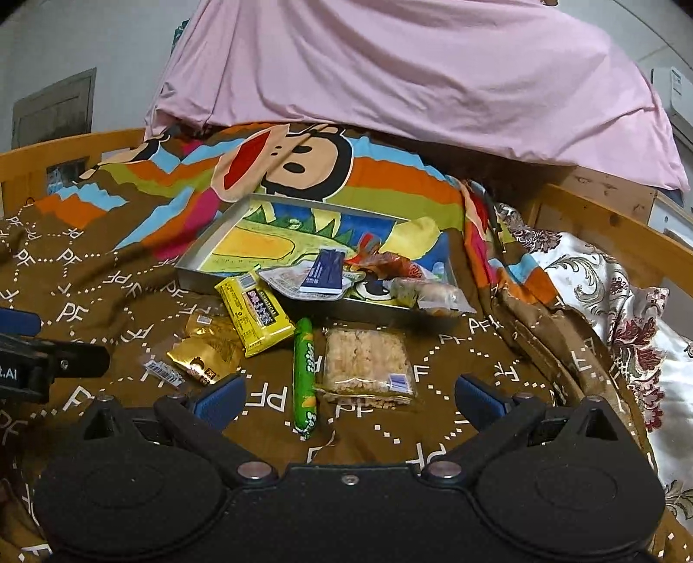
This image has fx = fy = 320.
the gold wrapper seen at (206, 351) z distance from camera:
9.9 inches.
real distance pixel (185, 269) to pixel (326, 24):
32.6 inches.
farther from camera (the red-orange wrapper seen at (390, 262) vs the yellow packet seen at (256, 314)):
The red-orange wrapper.
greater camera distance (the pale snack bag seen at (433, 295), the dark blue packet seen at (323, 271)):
The dark blue packet.
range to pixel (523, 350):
12.4 inches.
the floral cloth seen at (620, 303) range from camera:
11.5 inches.
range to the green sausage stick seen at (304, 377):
10.4 inches.
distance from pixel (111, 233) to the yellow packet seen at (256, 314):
11.4 inches.
